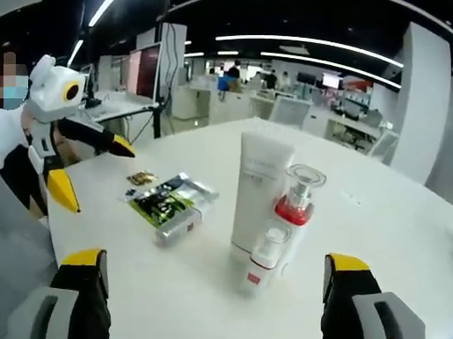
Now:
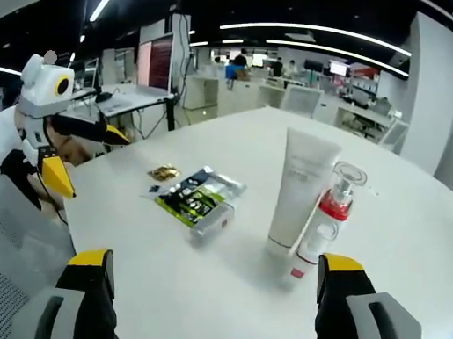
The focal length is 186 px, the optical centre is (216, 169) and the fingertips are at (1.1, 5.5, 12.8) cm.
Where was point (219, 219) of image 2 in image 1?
[185, 222]
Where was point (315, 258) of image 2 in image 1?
[268, 262]
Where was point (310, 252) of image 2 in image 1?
[263, 256]
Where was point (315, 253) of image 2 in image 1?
[267, 257]
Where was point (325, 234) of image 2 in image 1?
[275, 238]
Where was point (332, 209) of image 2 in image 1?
[289, 213]
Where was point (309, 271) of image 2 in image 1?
[264, 277]
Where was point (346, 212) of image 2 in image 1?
[304, 216]
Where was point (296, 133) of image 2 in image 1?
[251, 135]
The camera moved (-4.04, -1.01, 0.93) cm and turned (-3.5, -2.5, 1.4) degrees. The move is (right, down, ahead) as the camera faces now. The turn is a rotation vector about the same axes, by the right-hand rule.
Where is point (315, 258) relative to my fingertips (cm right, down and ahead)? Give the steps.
In image 1: (268, 262)
Lens distortion: too large to triangulate
Estimated depth: about 15.6 cm
Right of the camera: about 10.1 cm
Down from the camera: about 9.2 cm
From the fingertips = (right, down, depth) - fingertips = (10.1, 9.2, 15.6) - (1.1, 5.5, 12.8) = (9.0, 3.7, 2.8) cm
Between the fingers? no
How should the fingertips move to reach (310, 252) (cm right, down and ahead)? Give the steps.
In image 1: (263, 256)
Lens distortion: too large to triangulate
Estimated depth: about 15.8 cm
Right of the camera: about 9.5 cm
Down from the camera: about 8.5 cm
From the fingertips = (right, down, depth) - fingertips = (9.5, 8.5, 15.8) - (1.1, 5.5, 12.8) = (8.4, 3.0, 3.0) cm
Between the fingers? no
